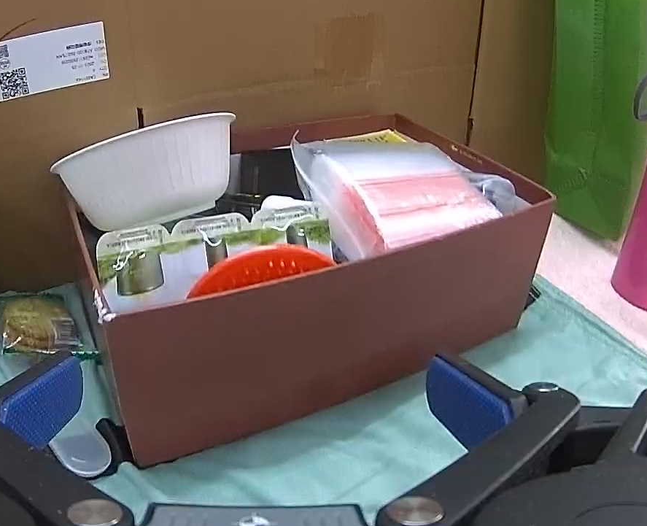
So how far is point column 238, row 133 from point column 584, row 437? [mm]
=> 341mm
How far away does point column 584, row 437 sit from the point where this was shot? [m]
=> 0.089m
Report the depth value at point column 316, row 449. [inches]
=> 10.9in
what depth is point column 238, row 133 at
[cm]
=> 38.6cm
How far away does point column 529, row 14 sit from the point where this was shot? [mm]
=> 482mm
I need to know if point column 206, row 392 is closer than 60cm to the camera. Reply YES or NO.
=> YES
